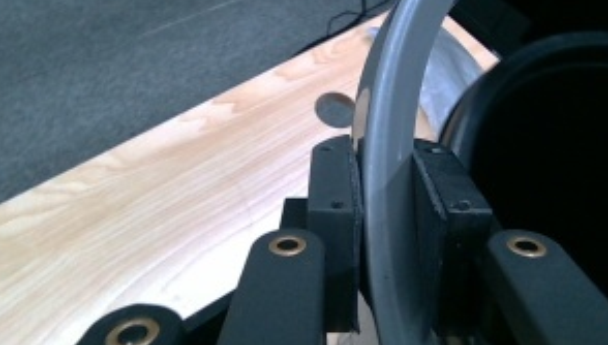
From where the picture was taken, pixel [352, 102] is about 51 cm away.
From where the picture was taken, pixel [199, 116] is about 47 cm away.
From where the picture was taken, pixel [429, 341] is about 8 cm away.
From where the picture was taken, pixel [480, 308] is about 7 cm away.
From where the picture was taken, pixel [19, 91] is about 121 cm away.
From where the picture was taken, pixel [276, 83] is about 50 cm away.
